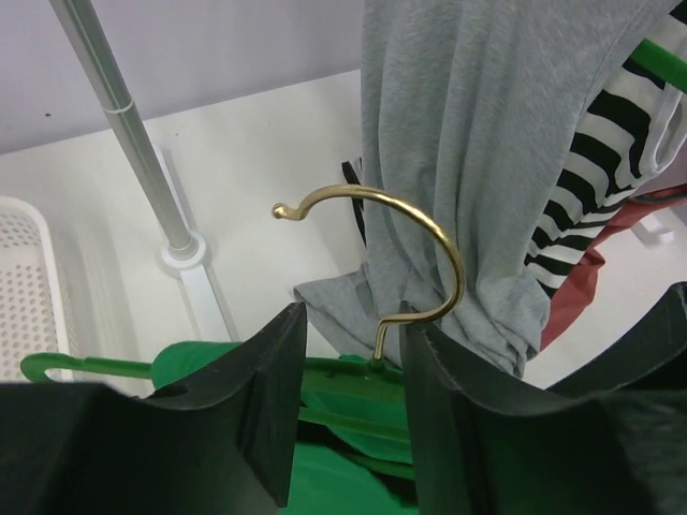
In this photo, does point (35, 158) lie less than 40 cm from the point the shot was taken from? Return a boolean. false
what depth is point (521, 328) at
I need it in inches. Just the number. 18.0
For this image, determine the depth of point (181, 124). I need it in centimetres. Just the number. 65.1
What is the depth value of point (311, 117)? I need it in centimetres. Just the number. 68.1
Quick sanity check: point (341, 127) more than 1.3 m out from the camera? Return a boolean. false
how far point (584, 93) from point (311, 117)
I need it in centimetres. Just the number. 48.4
